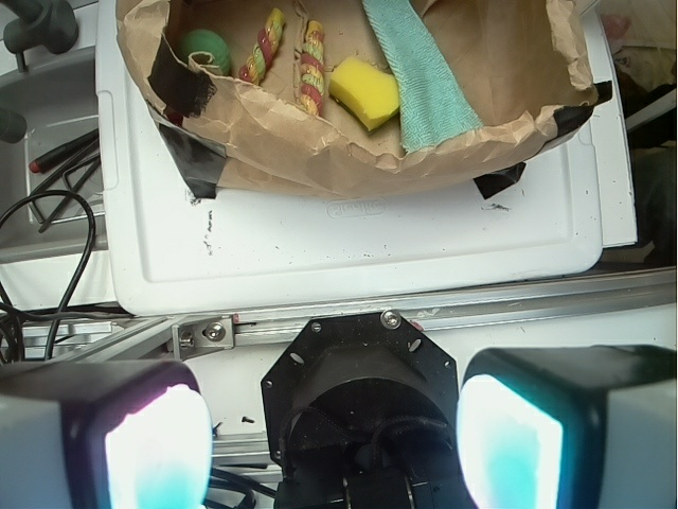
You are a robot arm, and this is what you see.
Between the white lid located at column 350, row 244 and the paper bag located at column 318, row 143, what's closest to the camera?
paper bag
In this picture, how far from the camera is the metal rail located at column 509, row 302, in centimeters? Leave out the unit.
29.4
Tell me the distance from the camera to the point at column 625, row 235. In centimeters, please. Leave out the unit.
28.7
Say the depth of the point at column 251, row 227. In centimeters, please. Leave out the unit.
29.2
What's the straight distance from the metal rail located at column 509, row 302 over to the point at column 390, row 89, in centimeters? Leave out the unit.
20.0
The white lid located at column 350, row 244 is how far from the paper bag located at column 318, row 143, in centimeters? Leave out the unit.
14.4
